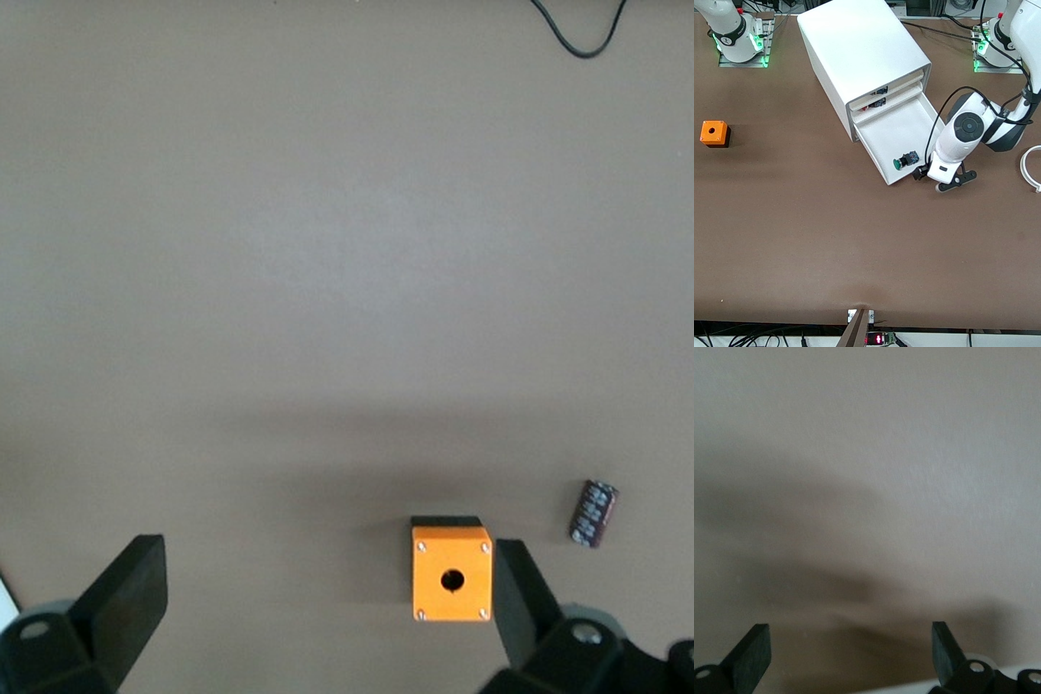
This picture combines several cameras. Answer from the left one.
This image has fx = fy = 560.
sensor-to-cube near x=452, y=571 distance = 535 mm
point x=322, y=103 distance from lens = 554 mm
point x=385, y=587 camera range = 582 mm
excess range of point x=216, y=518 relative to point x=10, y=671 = 485 mm
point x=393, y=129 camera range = 552 mm
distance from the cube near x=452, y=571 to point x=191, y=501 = 274 mm
